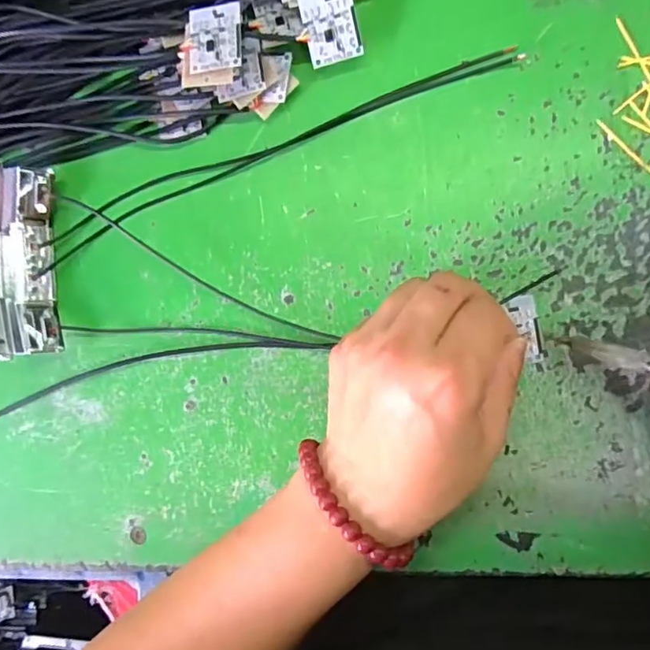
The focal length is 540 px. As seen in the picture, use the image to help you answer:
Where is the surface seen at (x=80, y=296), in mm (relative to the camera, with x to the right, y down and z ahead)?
(-133, -15, 297)

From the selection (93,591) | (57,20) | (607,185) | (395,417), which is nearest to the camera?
(395,417)

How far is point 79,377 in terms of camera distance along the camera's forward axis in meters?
0.299

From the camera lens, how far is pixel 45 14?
282mm

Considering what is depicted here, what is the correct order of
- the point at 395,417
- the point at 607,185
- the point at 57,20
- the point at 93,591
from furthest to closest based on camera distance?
the point at 93,591 > the point at 57,20 > the point at 607,185 > the point at 395,417

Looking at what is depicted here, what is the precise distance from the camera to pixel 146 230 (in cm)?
28.7

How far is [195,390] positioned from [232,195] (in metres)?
0.104

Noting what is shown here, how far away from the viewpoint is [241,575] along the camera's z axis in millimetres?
238

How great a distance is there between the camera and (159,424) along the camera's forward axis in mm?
290

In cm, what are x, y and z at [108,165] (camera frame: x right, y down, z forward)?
(-11.7, -8.6, 29.6)

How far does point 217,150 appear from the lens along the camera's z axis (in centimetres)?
28.6

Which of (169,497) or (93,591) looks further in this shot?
(93,591)

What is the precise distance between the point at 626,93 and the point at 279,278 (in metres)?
0.185

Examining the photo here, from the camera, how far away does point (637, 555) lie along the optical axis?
0.829ft

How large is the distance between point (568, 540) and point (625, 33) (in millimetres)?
239

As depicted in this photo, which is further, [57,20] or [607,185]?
[57,20]

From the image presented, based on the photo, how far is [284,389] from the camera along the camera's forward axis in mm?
280

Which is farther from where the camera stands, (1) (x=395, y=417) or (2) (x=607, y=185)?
(2) (x=607, y=185)

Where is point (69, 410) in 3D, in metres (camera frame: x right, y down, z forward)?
(-0.140, 0.047, 0.297)

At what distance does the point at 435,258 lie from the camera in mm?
268

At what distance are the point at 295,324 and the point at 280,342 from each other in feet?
0.041

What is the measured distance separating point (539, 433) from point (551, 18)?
0.197 m

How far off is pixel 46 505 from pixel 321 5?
29.7 cm
